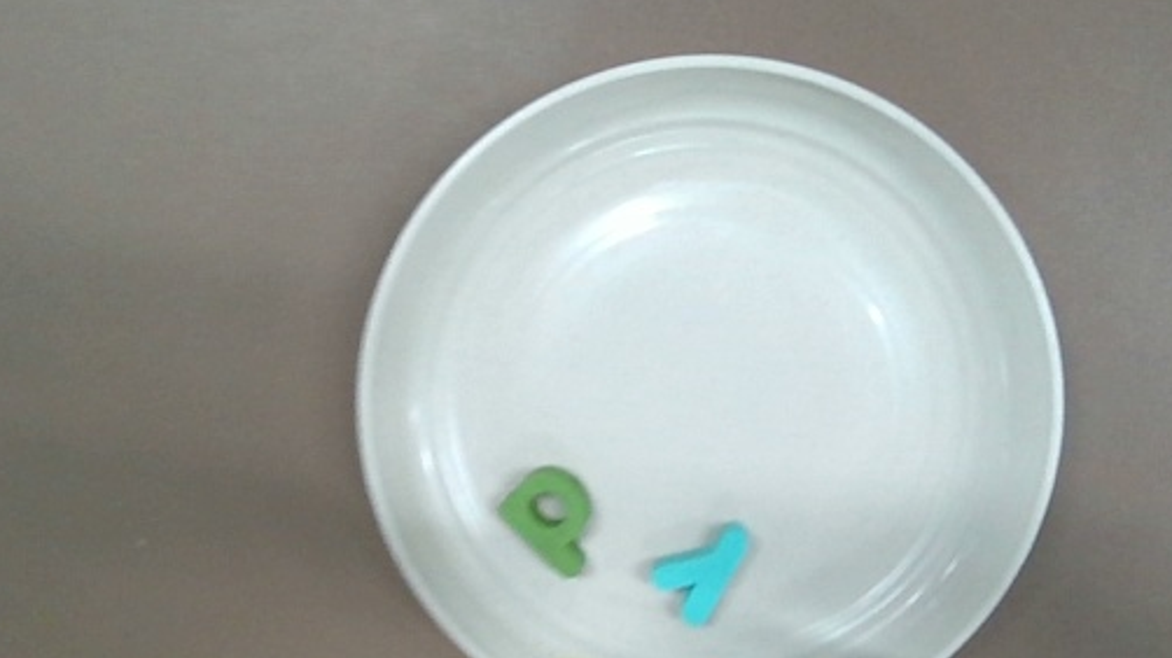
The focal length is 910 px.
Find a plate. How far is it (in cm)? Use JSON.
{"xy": [715, 288], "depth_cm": 27.0}
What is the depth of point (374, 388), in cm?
26.0
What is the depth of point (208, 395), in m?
0.288
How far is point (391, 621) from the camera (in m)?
0.297
